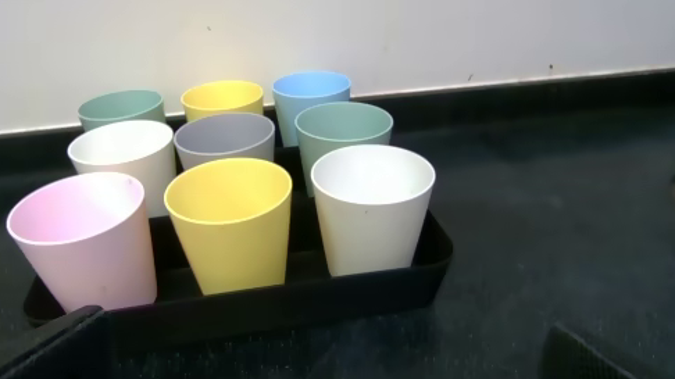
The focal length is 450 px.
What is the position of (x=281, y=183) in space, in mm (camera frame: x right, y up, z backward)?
(-34, 3, -271)

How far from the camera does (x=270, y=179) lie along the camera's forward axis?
27.9cm

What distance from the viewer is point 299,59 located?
457 mm

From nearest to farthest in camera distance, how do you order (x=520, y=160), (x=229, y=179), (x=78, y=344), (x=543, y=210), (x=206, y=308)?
(x=78, y=344), (x=206, y=308), (x=229, y=179), (x=543, y=210), (x=520, y=160)

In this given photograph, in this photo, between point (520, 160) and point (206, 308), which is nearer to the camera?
point (206, 308)

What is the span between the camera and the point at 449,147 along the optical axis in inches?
19.24

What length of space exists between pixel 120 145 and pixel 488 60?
0.388m

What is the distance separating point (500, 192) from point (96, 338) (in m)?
0.378

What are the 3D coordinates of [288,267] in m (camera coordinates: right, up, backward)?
(-0.037, -0.058, -0.330)

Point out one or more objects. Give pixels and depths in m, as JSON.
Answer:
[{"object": "yellow cup", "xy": [228, 224], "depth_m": 0.232}, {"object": "black tray", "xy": [432, 271], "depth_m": 0.277}, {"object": "white cup", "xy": [374, 208], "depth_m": 0.249}, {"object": "pink cup", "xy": [85, 239], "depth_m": 0.219}]

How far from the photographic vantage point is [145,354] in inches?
10.43

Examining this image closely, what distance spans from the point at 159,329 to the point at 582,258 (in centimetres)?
29.8

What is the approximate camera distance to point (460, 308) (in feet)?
0.976

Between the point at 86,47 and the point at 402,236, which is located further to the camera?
the point at 86,47

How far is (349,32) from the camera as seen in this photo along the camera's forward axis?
1.495 ft

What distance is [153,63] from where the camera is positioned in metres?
0.426

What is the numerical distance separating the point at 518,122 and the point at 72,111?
1.609ft

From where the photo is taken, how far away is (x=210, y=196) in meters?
0.280
